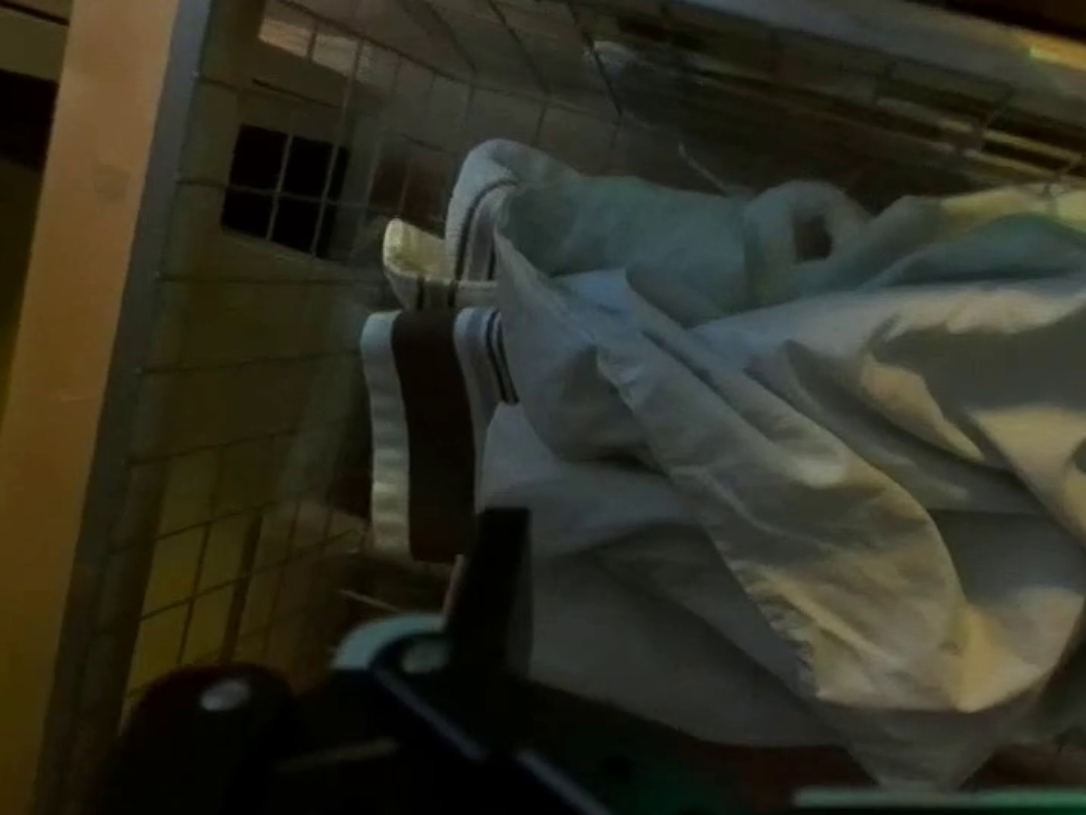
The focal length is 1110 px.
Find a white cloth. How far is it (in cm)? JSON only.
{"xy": [838, 446], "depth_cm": 37.5}
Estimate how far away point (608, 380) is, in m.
0.38
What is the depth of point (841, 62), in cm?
35.3
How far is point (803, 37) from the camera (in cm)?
33.1
